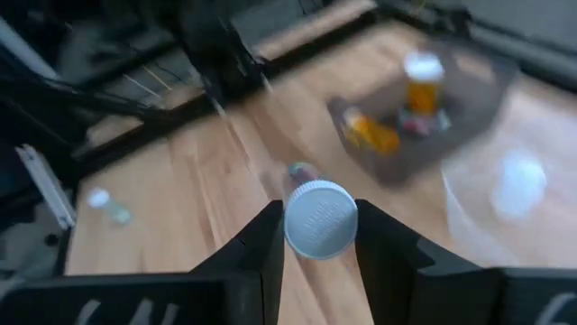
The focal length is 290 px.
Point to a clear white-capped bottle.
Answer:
(320, 217)

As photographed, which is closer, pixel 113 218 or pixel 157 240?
pixel 157 240

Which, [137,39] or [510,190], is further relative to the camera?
[137,39]

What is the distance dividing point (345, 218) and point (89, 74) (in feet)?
3.080

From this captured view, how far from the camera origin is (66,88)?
50.2cm

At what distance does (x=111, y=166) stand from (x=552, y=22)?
249.9 centimetres

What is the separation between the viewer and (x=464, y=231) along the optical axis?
12.13 inches

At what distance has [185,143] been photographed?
0.559 m

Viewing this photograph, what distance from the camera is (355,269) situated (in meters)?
0.315

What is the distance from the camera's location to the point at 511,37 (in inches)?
72.19

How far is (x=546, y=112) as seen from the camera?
375 millimetres

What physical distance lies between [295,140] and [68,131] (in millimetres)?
448

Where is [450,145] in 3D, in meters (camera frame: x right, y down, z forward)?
(0.182, -0.019, 0.340)

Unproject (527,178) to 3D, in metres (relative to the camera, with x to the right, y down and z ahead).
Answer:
(0.263, 0.018, 0.326)

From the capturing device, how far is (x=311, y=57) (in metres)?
0.617

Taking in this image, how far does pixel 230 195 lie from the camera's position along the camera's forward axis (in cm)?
43.8

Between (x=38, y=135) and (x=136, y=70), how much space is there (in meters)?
0.401

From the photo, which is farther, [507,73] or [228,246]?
[507,73]
